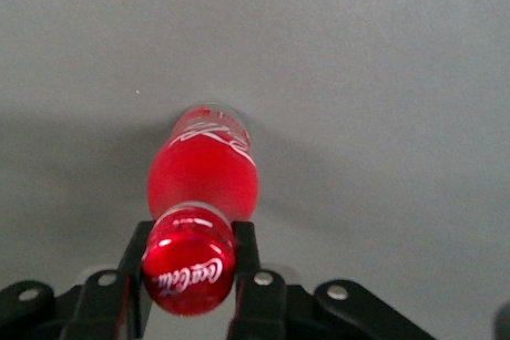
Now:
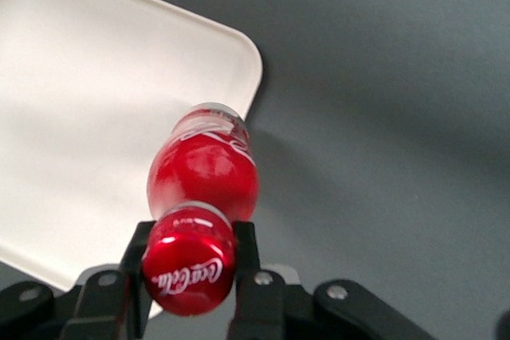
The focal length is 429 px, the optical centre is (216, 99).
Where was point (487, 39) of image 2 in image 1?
out of view
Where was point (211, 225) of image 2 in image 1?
moved
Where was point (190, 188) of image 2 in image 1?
moved
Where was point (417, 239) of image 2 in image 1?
out of view
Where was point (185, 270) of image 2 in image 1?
moved
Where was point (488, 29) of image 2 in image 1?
out of view
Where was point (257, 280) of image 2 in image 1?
on the gripper
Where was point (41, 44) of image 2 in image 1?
out of view
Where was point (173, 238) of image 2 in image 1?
moved
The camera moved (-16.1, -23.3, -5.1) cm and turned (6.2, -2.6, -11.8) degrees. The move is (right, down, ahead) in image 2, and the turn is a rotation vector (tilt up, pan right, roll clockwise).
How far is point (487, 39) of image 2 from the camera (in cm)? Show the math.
Match in image 1: out of view, so can't triangulate
Estimated depth ≈ 35.2 cm
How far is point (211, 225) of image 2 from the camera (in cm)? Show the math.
Match in image 1: it moved, so can't triangulate
Estimated depth ≈ 13.0 cm
